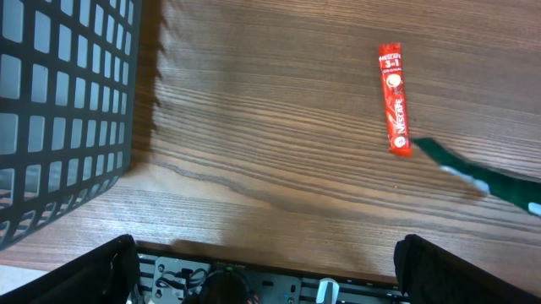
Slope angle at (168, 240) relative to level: 0 degrees
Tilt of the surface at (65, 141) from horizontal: 84 degrees
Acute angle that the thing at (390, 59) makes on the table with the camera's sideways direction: 83 degrees
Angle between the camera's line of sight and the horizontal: 87 degrees
